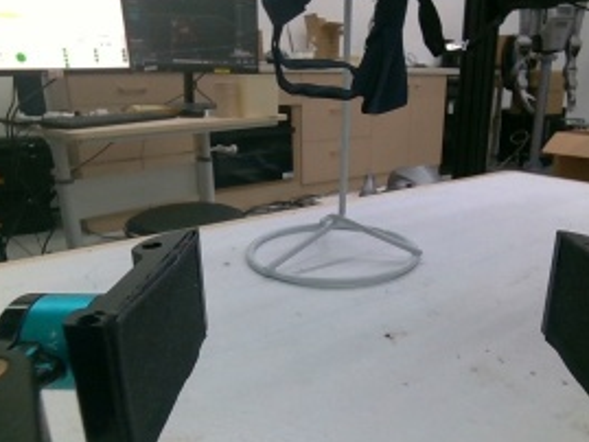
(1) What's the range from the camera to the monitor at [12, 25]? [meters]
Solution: ~1.47 m.
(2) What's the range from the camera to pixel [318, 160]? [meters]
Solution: ~3.23 m.
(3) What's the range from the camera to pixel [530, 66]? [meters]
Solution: ~3.38 m.
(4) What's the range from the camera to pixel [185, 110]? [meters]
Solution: ~1.75 m.
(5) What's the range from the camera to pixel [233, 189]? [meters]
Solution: ~2.94 m.
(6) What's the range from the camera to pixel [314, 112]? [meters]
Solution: ~3.12 m.
